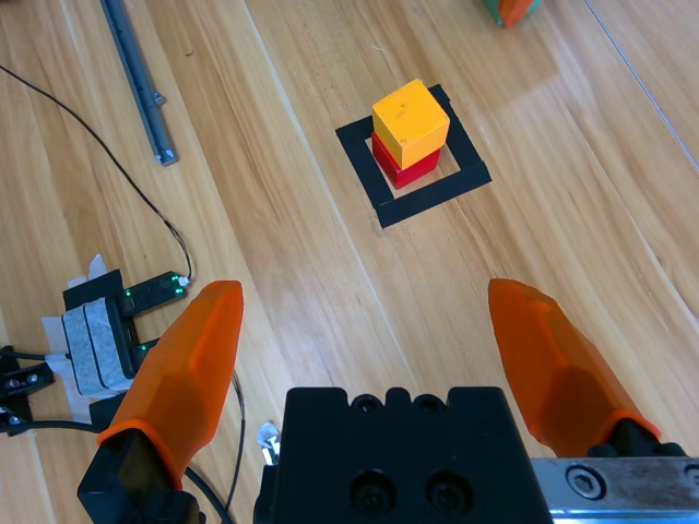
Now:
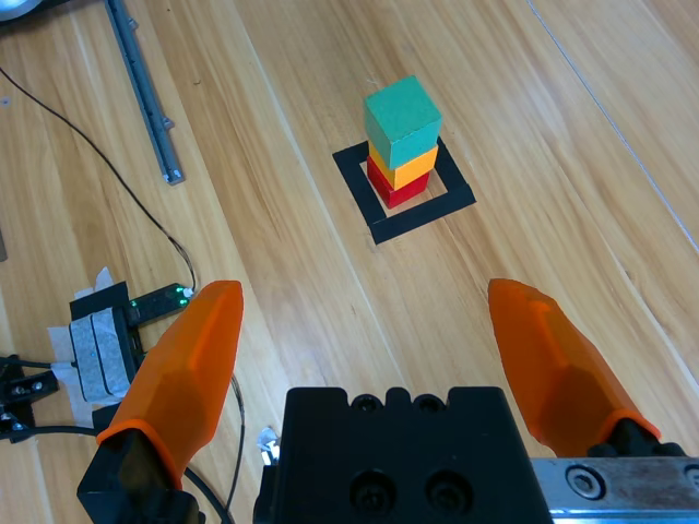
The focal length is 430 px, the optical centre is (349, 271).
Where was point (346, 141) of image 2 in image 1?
[350, 115]
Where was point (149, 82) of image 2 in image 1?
[138, 54]
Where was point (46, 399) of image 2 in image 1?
[42, 391]
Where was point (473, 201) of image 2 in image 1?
[488, 180]
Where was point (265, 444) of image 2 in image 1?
[266, 441]
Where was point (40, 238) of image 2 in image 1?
[31, 224]
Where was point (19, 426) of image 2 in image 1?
[15, 419]
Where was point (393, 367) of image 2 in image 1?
[401, 359]
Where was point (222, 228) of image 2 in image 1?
[218, 212]
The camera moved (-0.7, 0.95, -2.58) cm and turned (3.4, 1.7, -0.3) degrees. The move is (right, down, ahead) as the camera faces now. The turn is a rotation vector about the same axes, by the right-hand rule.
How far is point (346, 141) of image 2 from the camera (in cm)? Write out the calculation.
Same point in image 1: (350, 115)
Lens distortion: small
Without the rotation = (350, 115) rotated by (-3.4, -1.7, 0.3) degrees = (338, 143)
Shift in x = 338 - 346 = -8 px, too small to triangulate
Depth ≈ 42.0 cm
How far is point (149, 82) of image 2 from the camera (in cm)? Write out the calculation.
Same point in image 1: (138, 54)
Lens distortion: small
Without the rotation = (138, 54) rotated by (-3.4, -1.7, 0.3) degrees = (129, 81)
Shift in x = 129 - 149 = -20 px
Pixels from centre = 129 - 349 = -220 px
Depth = (focal length * move right - pixels from centre * move ahead) / shift = (430 * (-0.7) - (-220) * (-2.58)) / (-20) = (-301 - 567.6) / (-20) = -868.6 / (-20) = 43.4 cm
